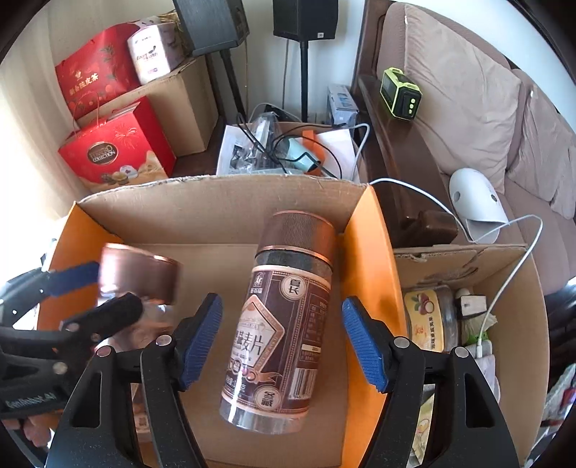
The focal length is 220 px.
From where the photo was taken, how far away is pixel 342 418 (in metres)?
0.14

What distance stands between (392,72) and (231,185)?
1.689 feet

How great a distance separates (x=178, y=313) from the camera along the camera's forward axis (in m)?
0.20

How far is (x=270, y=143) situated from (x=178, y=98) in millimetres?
266

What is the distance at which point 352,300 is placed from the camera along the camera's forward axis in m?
0.10

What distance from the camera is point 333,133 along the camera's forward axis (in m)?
0.55

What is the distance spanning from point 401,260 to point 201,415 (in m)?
0.22

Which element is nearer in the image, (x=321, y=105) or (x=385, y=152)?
(x=385, y=152)

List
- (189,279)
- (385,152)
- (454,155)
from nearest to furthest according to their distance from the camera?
(189,279) → (385,152) → (454,155)

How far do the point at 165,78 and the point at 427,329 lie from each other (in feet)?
2.21

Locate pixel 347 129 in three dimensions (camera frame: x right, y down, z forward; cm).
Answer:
(18.0, -30.2, 53.9)

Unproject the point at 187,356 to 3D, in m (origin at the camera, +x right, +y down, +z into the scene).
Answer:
(-0.035, 0.043, 0.068)

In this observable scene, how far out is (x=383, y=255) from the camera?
0.13 m

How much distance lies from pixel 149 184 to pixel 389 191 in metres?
0.33

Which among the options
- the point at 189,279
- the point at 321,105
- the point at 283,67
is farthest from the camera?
the point at 321,105

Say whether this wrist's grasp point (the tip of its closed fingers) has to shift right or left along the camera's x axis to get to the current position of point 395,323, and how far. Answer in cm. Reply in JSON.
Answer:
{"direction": "right", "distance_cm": 6.2}

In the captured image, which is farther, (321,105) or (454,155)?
(321,105)

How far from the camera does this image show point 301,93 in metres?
0.67

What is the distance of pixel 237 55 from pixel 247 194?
0.71 metres

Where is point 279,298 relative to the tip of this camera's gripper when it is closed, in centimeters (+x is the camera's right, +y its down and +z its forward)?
(-0.3, 0.1, 0.8)

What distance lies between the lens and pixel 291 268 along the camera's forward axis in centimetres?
14.6

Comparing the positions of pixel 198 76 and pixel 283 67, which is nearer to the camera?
pixel 198 76

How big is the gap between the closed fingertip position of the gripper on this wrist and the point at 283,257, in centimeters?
3.2

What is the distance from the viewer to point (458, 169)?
45.8 centimetres

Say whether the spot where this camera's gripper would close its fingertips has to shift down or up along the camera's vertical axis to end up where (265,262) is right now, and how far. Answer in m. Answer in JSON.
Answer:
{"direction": "up", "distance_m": 0.020}

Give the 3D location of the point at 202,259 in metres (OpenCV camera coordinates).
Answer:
(-0.085, 0.021, 0.224)

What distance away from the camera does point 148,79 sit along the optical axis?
0.38m
